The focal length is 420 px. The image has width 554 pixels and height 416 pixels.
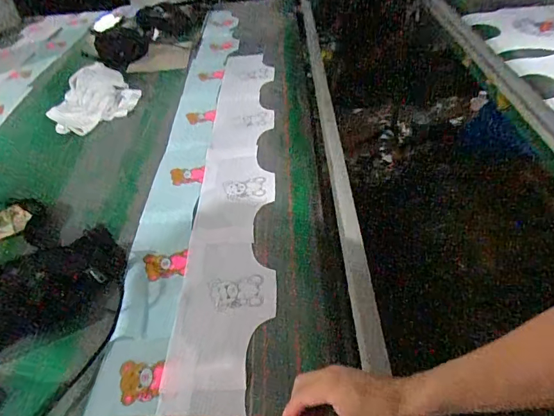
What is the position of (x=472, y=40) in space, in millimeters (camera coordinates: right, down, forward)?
(559, -479, 1192)

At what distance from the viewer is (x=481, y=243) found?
2.796 ft

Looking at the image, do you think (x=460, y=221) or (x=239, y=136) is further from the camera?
(x=239, y=136)

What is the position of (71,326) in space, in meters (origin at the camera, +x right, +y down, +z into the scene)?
(-0.305, 0.175, 0.619)

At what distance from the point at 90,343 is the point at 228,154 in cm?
50.1

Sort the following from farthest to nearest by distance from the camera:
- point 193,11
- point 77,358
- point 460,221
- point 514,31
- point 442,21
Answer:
point 193,11, point 442,21, point 514,31, point 460,221, point 77,358

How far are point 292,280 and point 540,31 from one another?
1190 millimetres

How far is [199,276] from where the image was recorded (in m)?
0.684

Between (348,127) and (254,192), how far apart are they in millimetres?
1457

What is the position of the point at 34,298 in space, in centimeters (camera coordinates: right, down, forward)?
(-37.4, 13.9, 64.3)

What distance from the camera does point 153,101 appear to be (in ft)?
3.752

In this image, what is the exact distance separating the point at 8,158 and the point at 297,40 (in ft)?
3.613

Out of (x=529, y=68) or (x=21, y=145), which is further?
(x=529, y=68)

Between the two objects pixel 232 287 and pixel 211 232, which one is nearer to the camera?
pixel 232 287

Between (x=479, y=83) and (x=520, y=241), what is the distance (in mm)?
617

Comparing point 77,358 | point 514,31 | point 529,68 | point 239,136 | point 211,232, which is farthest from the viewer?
point 514,31

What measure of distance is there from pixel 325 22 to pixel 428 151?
3.996 ft

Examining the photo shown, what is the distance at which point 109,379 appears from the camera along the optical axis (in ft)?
1.858

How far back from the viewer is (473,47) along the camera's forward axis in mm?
1184

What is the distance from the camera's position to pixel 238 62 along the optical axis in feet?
4.119

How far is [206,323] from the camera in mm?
613

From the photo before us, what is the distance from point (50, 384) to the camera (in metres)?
0.561

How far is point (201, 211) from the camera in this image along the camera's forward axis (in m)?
0.814
